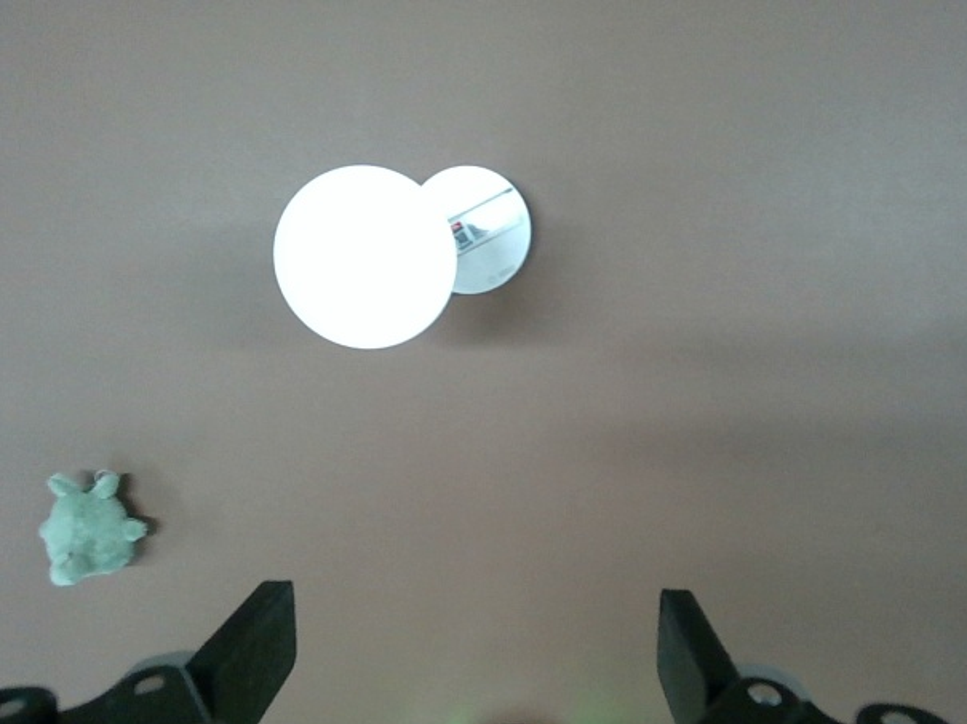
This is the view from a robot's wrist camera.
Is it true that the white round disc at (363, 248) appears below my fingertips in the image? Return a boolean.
false
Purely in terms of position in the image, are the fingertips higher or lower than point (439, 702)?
higher
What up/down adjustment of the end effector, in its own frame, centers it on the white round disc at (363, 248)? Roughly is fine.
up 13 centimetres
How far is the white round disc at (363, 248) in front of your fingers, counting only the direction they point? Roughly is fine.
25 centimetres
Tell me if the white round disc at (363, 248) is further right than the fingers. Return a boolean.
false
